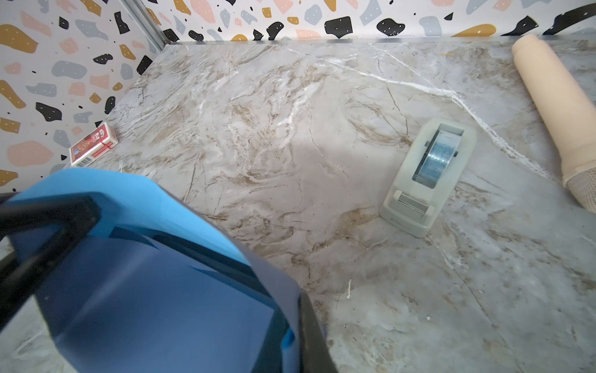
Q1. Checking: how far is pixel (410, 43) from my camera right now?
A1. It's 14.4 in away.

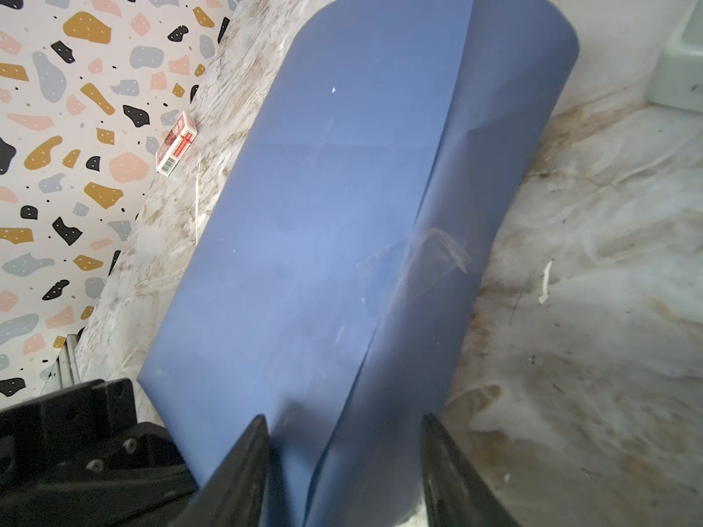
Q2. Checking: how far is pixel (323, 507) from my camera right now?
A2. It's 3.1 in away.

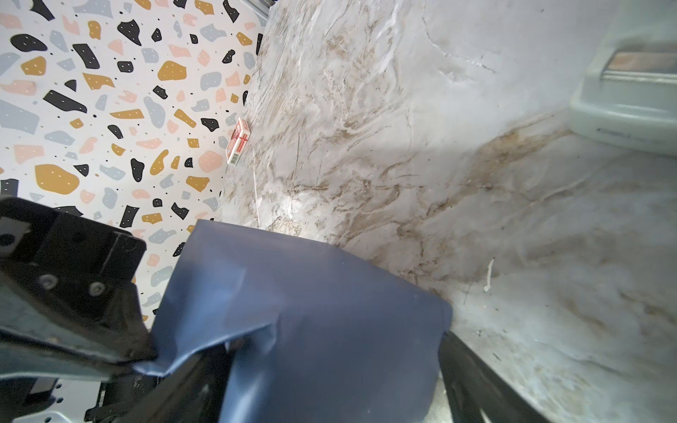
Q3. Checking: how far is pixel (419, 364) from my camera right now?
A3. It's 5.2 in away.

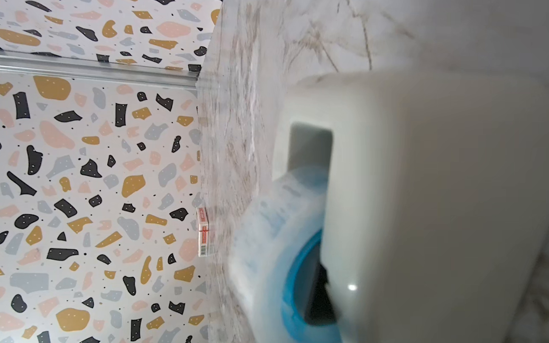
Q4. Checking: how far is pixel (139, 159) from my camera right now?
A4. It's 29.3 in away.

